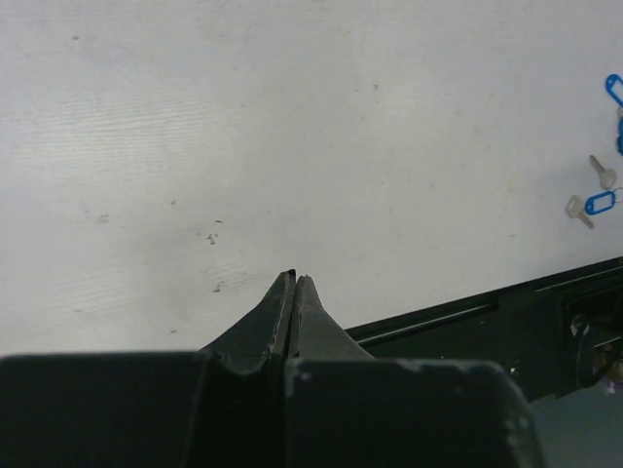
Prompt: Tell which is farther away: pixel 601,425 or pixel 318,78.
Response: Pixel 601,425.

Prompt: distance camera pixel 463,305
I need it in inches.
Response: Roughly 16.3 inches.

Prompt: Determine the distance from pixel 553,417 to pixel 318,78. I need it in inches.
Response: Roughly 19.5 inches.

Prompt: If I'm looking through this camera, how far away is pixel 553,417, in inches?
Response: Roughly 18.8 inches.

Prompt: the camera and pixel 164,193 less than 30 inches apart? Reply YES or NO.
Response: YES.

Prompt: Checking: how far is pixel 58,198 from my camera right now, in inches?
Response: Roughly 11.1 inches.

